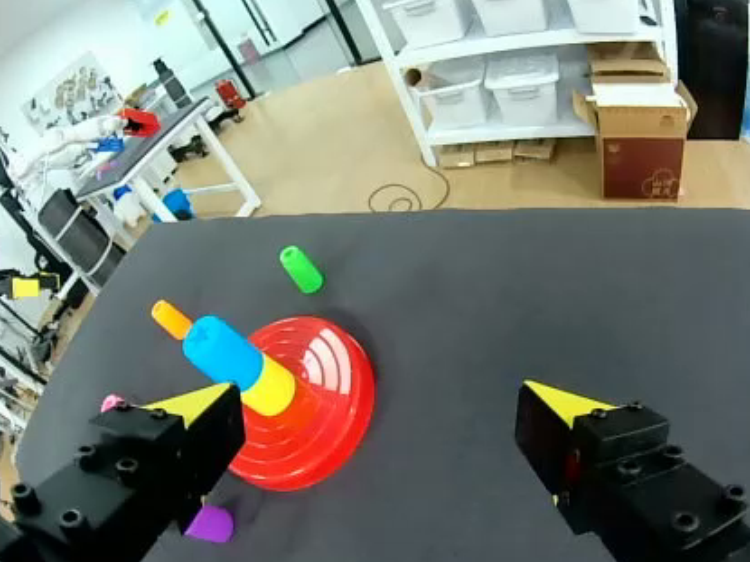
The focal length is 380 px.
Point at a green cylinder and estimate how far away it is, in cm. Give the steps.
Pixel: (302, 271)
Opposite edges: (284, 248), (317, 289)
Size in pixels = √((317 − 284)² + (289 − 248)²) = 53 px
Real size ≈ 5.8 cm
Depth = focal length × real size ÷ size in pixels = 380 × 5.8 ÷ 53 = 41.6 cm
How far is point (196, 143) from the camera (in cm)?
354.8
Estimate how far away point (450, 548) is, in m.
0.20
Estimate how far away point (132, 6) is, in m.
3.32
